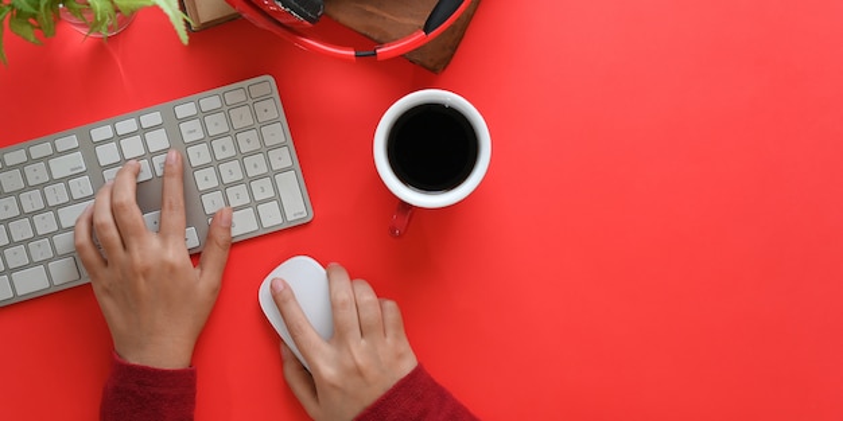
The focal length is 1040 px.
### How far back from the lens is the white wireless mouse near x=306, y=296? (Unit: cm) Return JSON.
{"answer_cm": 85.6}

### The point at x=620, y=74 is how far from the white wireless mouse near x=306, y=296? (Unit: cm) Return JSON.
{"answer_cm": 31.6}

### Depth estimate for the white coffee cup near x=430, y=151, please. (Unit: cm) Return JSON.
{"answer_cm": 80.6}

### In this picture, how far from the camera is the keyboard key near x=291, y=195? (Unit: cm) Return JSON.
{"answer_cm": 83.9}

